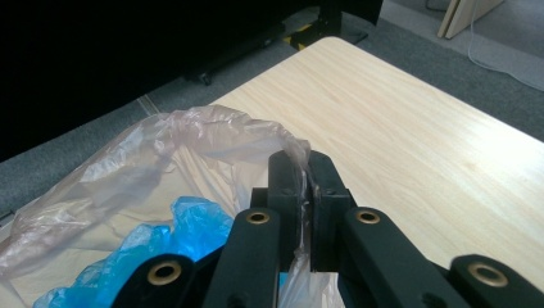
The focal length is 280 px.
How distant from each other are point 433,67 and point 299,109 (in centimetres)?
123.3

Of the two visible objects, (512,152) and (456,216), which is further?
(512,152)

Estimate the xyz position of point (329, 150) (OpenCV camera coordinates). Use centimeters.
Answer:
(6.9, -0.4, 33.7)

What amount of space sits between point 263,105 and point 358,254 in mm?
344

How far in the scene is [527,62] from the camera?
1270 mm

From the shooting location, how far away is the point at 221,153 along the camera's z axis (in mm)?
176

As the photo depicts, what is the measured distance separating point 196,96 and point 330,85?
3.463 feet

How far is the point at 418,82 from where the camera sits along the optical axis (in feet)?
1.271

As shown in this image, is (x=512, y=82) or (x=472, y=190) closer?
(x=472, y=190)

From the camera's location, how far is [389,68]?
1.344 ft

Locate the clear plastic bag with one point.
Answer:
[167,154]

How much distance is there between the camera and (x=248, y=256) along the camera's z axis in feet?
0.189

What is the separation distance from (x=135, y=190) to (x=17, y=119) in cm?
103.7

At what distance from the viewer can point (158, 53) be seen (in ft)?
3.334

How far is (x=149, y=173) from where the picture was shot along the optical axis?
0.597 feet

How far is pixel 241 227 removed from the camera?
66 mm

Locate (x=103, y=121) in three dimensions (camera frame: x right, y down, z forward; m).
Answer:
(-0.791, -0.153, 1.303)

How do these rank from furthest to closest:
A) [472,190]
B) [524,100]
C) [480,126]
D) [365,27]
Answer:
1. [365,27]
2. [524,100]
3. [480,126]
4. [472,190]
